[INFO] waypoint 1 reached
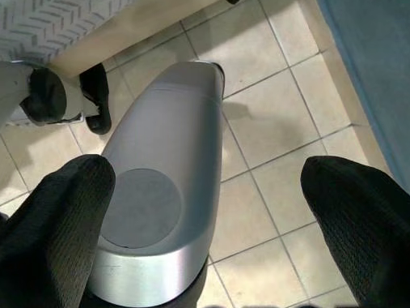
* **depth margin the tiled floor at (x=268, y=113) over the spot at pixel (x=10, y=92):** 14.3 inches.
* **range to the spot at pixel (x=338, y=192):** 3.4 inches.
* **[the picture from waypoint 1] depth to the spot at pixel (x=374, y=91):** 24.3 inches.
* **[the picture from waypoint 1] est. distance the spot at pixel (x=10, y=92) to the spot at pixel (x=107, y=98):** 15.0 inches.
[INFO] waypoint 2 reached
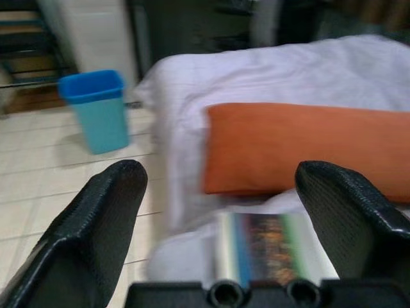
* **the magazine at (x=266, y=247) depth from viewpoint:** 12.7 inches.
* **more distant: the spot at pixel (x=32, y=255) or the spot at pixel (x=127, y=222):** The spot at pixel (x=127, y=222).
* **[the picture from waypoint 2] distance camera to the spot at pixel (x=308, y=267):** 12.4 inches.
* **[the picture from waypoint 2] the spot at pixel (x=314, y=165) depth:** 3.7 inches.
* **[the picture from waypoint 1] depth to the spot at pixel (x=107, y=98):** 29.5 inches.
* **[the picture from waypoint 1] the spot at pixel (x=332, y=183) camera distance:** 3.5 inches.
